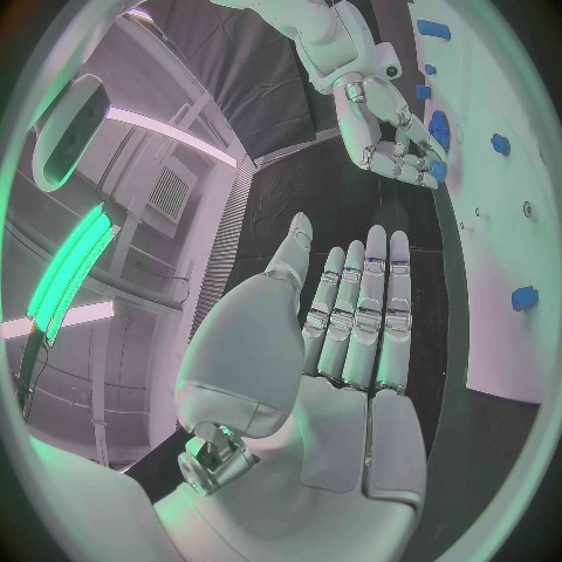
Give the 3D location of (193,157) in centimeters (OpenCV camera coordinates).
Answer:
(-125.1, -140.5, 173.6)

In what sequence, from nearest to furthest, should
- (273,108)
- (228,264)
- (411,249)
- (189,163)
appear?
1. (411,249)
2. (273,108)
3. (228,264)
4. (189,163)

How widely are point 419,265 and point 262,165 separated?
1454mm

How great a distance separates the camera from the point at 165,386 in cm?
146.6

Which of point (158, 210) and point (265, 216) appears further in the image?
point (158, 210)

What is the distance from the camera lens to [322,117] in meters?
0.93

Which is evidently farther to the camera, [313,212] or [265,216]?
[265,216]

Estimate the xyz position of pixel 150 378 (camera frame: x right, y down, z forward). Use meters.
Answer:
(-1.830, 1.043, 1.579)

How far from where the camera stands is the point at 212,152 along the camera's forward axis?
4.512 feet

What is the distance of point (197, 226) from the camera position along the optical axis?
1829 millimetres

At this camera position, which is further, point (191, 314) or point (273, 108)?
point (191, 314)

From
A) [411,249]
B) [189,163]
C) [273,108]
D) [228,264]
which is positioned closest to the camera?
[411,249]

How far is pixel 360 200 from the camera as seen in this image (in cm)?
74.2

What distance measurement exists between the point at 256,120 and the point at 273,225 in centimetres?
71.1

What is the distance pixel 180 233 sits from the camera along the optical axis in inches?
72.94

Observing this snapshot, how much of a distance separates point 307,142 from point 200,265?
4.637ft

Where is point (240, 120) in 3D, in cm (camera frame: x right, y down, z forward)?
(-34.5, -104.6, 98.5)

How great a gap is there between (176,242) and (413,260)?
2.43 meters

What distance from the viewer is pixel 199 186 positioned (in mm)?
1925

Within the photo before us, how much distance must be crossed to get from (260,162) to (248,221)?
0.60 meters

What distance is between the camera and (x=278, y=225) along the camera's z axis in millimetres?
1058

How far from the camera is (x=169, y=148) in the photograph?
4.479ft

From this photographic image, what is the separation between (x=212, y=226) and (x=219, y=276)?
0.60 m
